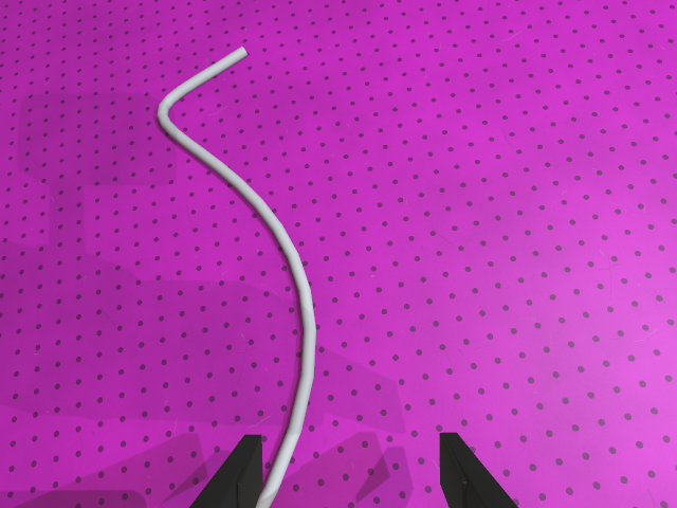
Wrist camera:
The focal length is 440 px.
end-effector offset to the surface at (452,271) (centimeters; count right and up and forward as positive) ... (+4.9, +6.3, +5.6)
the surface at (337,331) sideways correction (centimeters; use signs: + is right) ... -0.6
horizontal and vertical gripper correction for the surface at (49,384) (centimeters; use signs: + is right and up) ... (-14.8, +0.7)
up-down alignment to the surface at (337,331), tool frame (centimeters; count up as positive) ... +3.5
